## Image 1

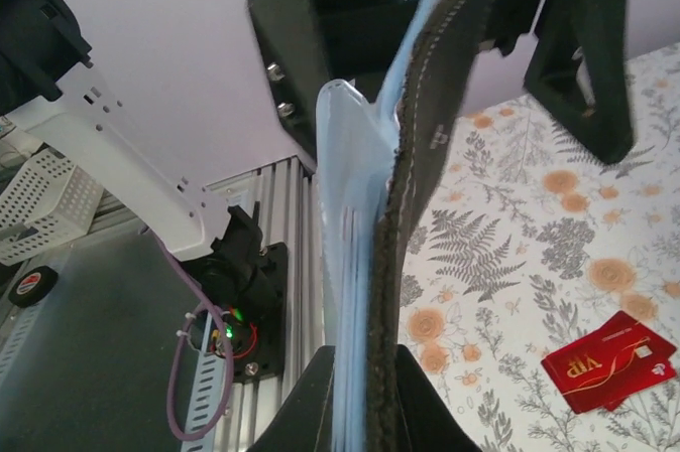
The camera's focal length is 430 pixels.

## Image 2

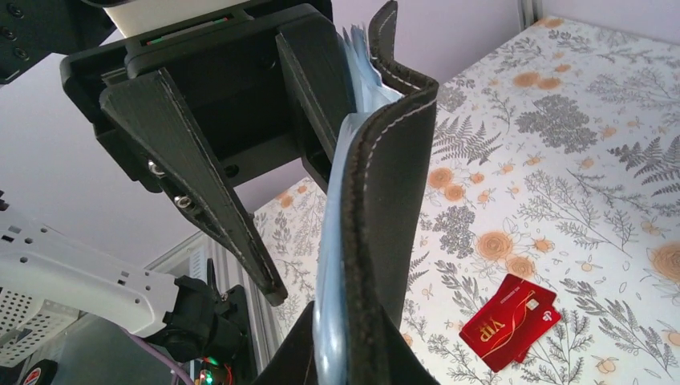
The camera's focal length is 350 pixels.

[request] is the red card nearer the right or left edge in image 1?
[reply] Right
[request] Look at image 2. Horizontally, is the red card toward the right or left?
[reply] Right
